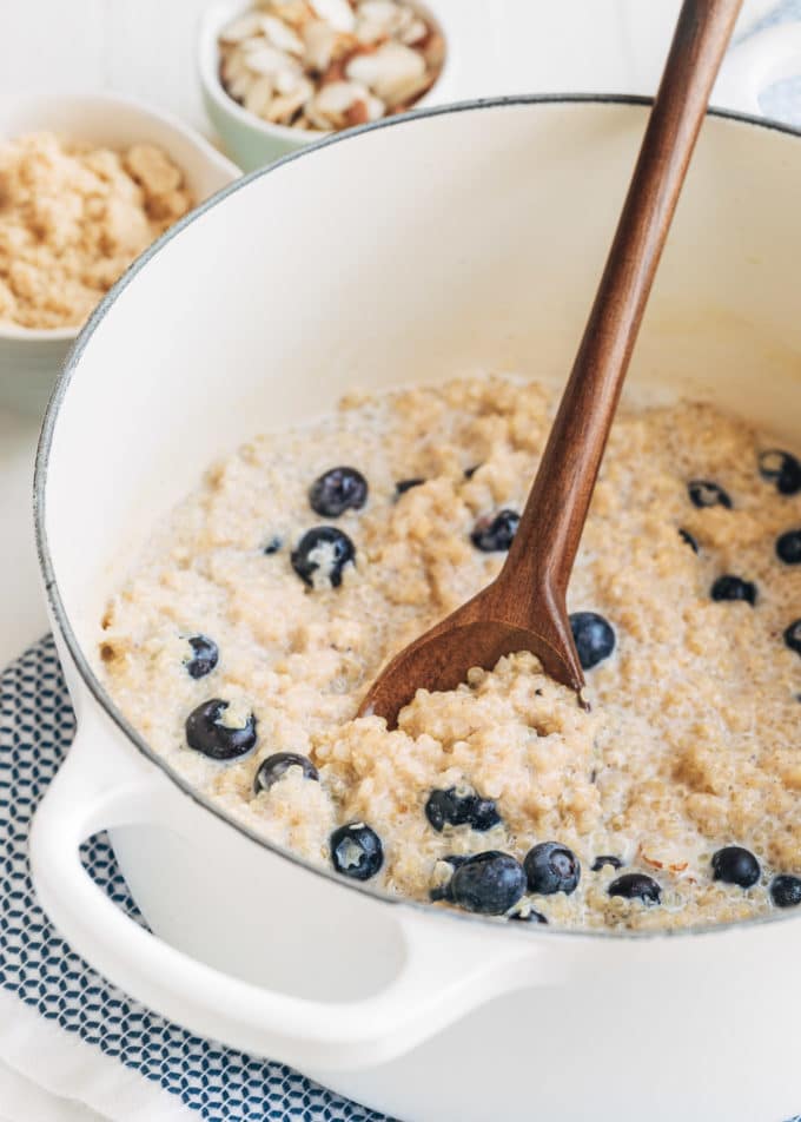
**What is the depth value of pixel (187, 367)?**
0.577 meters.

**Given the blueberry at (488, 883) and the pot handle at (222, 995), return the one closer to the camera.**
The pot handle.

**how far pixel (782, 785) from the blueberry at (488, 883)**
0.086 meters.

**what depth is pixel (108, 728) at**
0.437 meters.

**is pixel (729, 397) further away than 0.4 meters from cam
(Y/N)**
Y.

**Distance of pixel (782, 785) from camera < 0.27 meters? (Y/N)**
N.

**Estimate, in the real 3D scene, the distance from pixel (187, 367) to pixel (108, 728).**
0.164 meters.

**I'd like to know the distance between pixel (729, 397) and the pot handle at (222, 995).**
0.293 meters.

